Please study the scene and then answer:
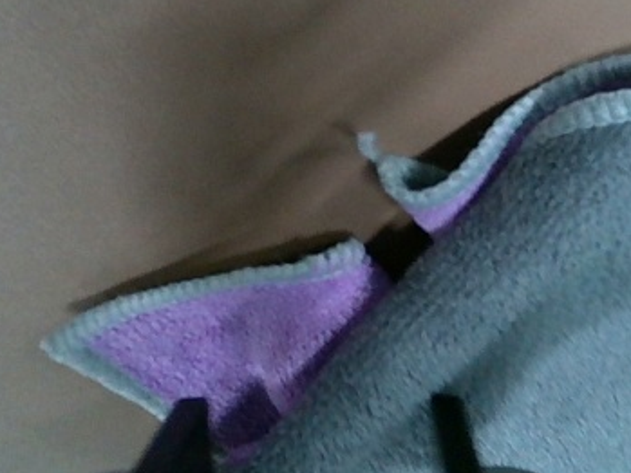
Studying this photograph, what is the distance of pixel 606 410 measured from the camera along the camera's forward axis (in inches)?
6.61

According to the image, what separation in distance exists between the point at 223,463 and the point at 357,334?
4.6cm

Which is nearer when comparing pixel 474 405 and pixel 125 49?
pixel 125 49

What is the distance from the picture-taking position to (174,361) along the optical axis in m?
0.17

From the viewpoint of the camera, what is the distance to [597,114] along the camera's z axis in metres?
0.12

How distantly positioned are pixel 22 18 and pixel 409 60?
0.215ft

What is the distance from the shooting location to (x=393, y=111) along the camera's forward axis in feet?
0.44

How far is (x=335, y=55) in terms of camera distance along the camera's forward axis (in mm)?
124

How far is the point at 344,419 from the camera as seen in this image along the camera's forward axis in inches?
5.92

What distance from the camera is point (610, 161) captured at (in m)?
0.12

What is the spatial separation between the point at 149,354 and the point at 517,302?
3.39 inches

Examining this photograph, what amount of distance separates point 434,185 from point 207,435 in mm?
77

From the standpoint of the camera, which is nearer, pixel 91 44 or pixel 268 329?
pixel 91 44

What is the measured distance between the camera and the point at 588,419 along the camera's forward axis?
16.8 cm

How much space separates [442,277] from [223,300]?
0.162 ft

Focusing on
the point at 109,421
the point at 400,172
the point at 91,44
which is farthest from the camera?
the point at 109,421

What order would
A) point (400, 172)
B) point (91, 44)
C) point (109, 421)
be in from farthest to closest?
point (109, 421) → point (400, 172) → point (91, 44)

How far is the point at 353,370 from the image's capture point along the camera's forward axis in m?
0.15

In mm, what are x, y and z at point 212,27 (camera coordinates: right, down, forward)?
(-17, -35, 117)

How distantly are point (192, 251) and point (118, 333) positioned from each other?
2.7 centimetres

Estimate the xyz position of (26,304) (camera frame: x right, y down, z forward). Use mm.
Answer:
(-61, 14, 155)

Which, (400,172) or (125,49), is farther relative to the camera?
(400,172)

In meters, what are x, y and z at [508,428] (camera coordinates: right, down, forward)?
(0.044, 0.044, 0.160)
